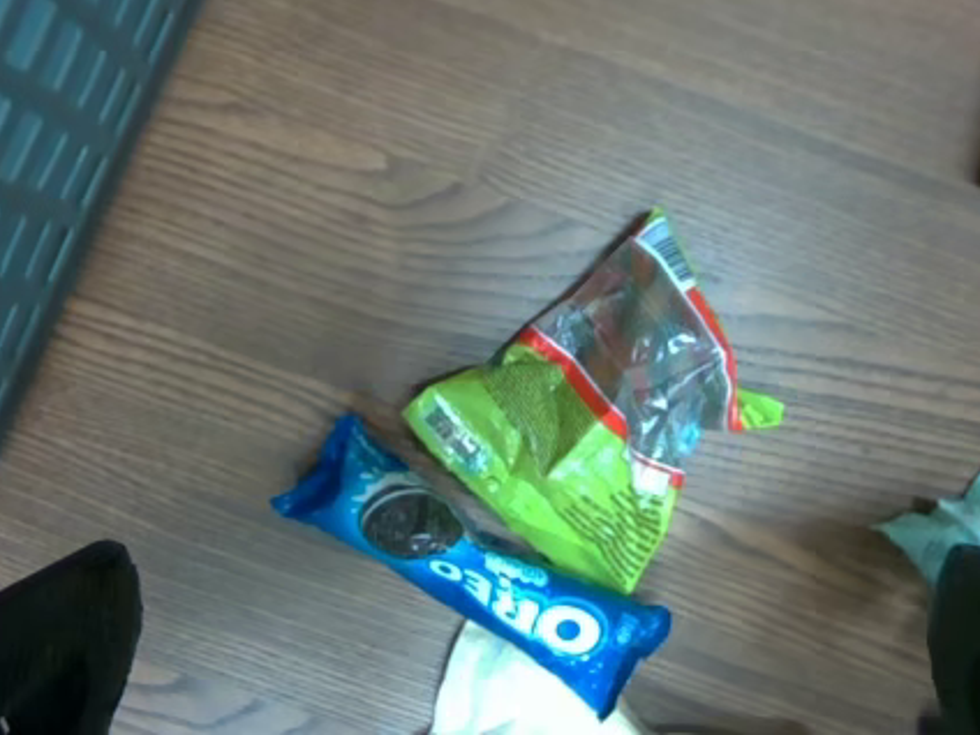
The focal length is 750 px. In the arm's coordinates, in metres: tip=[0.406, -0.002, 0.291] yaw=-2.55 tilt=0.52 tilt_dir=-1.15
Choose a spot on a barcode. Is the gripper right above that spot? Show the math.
Barcode: pixel (655, 239)
Going straight down, the gripper lands at: (466, 422)
Error right in the image ≈ 0.090 m
Error up in the image ≈ 0.089 m
Image right, in the arm's axes = (cos(yaw), sin(yaw)) = (cos(-2.55), sin(-2.55)) = (-0.830, -0.558)
Image up, in the arm's axes = (-sin(yaw), cos(yaw)) = (0.558, -0.830)
Move = error right × image right + error up × image up = 0.090 × (-0.830, -0.558) + 0.089 × (0.558, -0.830) = (-0.025, -0.124) m
Goal = tip + move = (0.406, -0.002) + (-0.025, -0.124) = (0.381, -0.126) m
Distance to move = √((-0.025)² + (-0.124)²) = 0.126 m
Lined up (within 0.02 m)? 0.126 ≥ 0.02, so no
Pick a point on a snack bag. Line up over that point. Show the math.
Snack bag: pixel (562, 426)
Going straight down, the gripper lands at: (466, 422)
Error right in the image ≈ 0.045 m
Error up in the image ≈ -0.001 m
Image right, in the arm's axes = (cos(yaw), sin(yaw)) = (cos(-2.55), sin(-2.55)) = (-0.830, -0.558)
Image up, in the arm's axes = (-sin(yaw), cos(yaw)) = (0.558, -0.830)
Move = error right × image right + error up × image up = 0.045 × (-0.830, -0.558) + (-0.001) × (0.558, -0.830) = (-0.038, -0.024) m
Goal = tip + move = (0.406, -0.002) + (-0.038, -0.024) = (0.368, -0.026) m
Distance to move = √((-0.038)² + (-0.024)²) = 0.045 m
Lined up before the move (within 0.02 m)? 0.045 ≥ 0.02, so no
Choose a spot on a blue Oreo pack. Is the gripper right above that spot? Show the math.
Blue Oreo pack: pixel (578, 627)
Going straight down, the gripper lands at: (466, 422)
Error right in the image ≈ 0.054 m
Error up in the image ≈ -0.095 m
Image right, in the arm's axes = (cos(yaw), sin(yaw)) = (cos(-2.55), sin(-2.55)) = (-0.830, -0.558)
Image up, in the arm's axes = (-sin(yaw), cos(yaw)) = (0.558, -0.830)
Move = error right × image right + error up × image up = 0.054 × (-0.830, -0.558) + (-0.095) × (0.558, -0.830) = (-0.098, 0.049) m
Goal = tip + move = (0.406, -0.002) + (-0.098, 0.049) = (0.308, 0.047) m
Distance to move = √((-0.098)² + 0.049²) = 0.110 m
Lined up (within 0.02 m)? 0.110 ≥ 0.02, so no
